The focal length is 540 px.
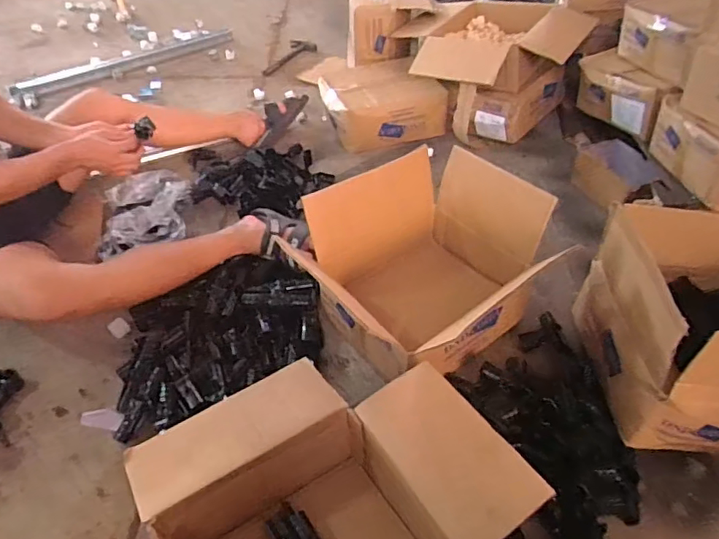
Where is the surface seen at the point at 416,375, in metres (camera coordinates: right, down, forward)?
(0.083, 0.154, 0.771)

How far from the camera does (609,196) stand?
1.420 meters

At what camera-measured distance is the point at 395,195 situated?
108.2 centimetres

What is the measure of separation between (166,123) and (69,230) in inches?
16.06

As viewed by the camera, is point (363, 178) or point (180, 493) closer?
point (180, 493)

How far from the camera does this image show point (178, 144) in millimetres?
1530

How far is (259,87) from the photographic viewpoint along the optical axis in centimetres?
189.8

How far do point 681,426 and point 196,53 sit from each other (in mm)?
2069

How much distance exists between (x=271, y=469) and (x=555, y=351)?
0.560m

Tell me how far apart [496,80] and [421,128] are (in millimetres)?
257

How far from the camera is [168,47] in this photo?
2.172 meters

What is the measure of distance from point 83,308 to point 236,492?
0.405 meters

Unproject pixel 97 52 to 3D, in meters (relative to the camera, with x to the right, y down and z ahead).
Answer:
(-1.031, -0.857, 2.159)

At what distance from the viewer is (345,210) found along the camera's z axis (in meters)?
1.030

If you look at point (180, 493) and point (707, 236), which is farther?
point (707, 236)

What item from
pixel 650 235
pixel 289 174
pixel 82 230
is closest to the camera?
pixel 650 235

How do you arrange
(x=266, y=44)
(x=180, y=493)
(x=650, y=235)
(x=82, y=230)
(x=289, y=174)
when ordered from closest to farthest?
(x=180, y=493) → (x=650, y=235) → (x=82, y=230) → (x=289, y=174) → (x=266, y=44)

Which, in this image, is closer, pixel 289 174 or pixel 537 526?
pixel 537 526

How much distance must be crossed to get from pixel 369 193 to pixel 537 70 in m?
0.903

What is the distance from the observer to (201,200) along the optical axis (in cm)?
136.7

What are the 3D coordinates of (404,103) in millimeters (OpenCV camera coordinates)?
(133, -484, 1563)

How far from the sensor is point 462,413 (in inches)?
28.06

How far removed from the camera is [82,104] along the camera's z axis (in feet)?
4.604
